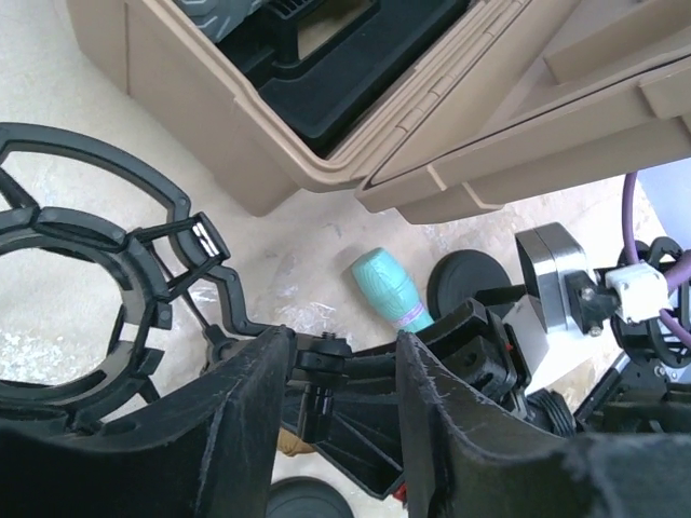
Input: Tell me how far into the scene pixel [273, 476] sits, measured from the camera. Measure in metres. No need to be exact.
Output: approximately 0.39m
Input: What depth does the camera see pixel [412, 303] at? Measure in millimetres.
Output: approximately 424mm
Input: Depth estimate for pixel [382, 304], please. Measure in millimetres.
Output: approximately 423mm
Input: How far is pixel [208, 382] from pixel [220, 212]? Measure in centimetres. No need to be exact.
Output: approximately 33cm
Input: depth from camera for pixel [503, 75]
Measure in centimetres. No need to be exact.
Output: approximately 30cm
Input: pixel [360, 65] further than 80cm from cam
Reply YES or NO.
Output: NO
